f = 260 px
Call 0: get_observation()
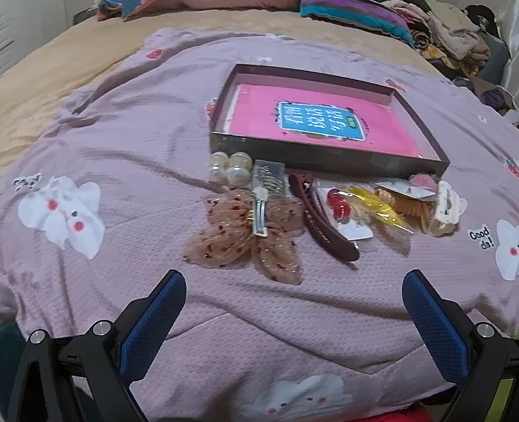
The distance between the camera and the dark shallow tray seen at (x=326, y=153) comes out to twenty-seven centimetres.
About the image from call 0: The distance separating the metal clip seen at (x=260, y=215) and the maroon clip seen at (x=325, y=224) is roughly six centimetres.
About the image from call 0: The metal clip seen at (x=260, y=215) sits twenty-two centimetres from the camera.
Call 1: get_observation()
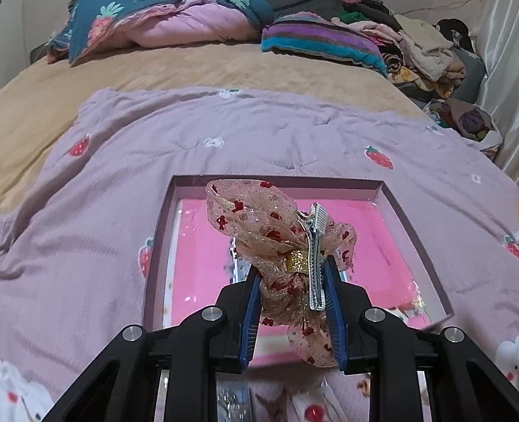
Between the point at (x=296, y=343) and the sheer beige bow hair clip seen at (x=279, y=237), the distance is five centimetres.
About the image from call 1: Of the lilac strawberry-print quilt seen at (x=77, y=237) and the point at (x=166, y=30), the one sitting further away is the point at (x=166, y=30).
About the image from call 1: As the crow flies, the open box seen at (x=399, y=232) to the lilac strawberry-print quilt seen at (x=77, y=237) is forty-two centimetres.
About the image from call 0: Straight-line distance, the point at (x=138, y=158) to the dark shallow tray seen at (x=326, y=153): twenty-one centimetres.
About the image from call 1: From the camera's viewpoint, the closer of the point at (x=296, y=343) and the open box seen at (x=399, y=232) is the point at (x=296, y=343).
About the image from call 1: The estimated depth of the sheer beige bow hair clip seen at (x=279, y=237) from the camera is eleven centimetres.
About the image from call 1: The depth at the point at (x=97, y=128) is forty-one centimetres.
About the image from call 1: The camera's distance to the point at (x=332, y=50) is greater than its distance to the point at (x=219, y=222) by eighty-six centimetres.
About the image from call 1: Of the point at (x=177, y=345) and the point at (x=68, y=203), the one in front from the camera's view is the point at (x=177, y=345).
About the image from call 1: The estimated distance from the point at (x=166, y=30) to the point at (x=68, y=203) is ninety-eight centimetres.
